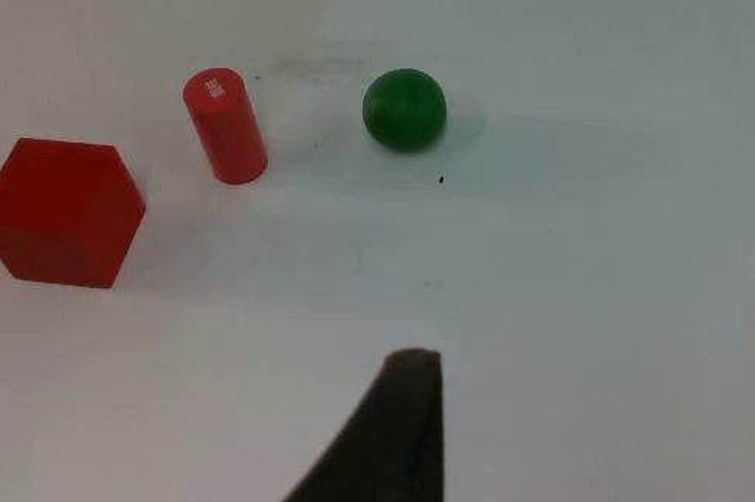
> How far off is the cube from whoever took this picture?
Somewhere near 425mm.
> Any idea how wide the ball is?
Looks like 44mm.
